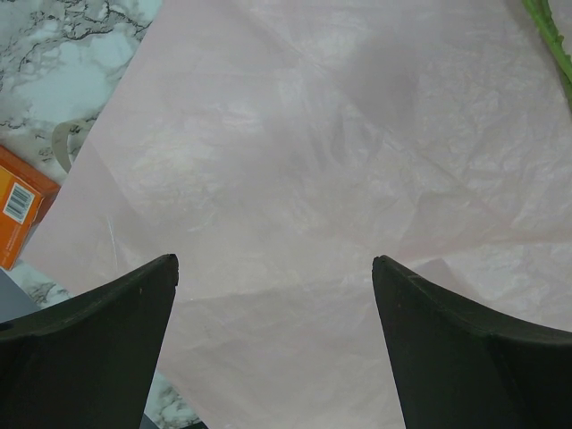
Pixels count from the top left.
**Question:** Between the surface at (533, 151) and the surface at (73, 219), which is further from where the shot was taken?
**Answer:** The surface at (73, 219).

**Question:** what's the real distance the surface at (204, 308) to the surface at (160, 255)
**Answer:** 6.4 cm.

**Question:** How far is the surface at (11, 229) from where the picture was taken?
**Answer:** 30.2 cm.

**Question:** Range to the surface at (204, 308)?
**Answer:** 32.6 cm.

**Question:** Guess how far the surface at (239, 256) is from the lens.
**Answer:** 31.0 cm.

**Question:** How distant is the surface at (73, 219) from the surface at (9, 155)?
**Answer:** 7.2 cm.

